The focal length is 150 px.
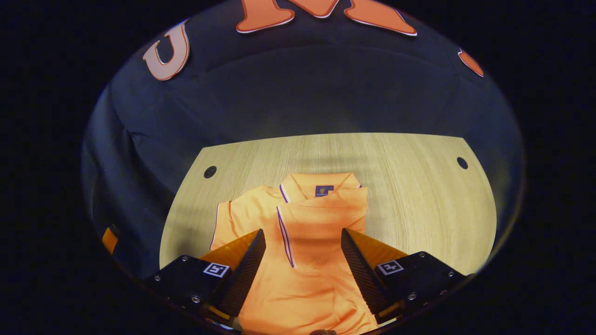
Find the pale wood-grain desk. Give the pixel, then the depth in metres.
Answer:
(419, 186), 0.276 metres

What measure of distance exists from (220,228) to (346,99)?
46.9 centimetres

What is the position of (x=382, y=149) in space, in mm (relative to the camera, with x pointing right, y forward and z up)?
(237, 372, 70)

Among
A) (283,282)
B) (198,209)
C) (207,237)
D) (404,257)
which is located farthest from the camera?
(198,209)

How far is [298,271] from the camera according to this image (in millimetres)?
218

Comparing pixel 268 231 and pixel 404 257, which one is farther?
pixel 268 231

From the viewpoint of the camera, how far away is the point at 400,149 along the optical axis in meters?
0.358

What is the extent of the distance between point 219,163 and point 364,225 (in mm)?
494

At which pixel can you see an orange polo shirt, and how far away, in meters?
(302, 260), 0.230 meters

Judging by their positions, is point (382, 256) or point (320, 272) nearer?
point (382, 256)

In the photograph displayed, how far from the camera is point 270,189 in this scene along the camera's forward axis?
1.158 feet

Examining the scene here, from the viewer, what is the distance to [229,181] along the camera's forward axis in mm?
409

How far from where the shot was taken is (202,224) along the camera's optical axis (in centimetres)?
33.2

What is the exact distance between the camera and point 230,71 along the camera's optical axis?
0.246 meters

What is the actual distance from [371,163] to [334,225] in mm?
206

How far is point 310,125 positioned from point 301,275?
0.421 metres

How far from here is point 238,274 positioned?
67 millimetres

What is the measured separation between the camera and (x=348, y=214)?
273 millimetres

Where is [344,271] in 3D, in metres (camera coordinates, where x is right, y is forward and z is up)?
(0.082, 0.201, -0.202)
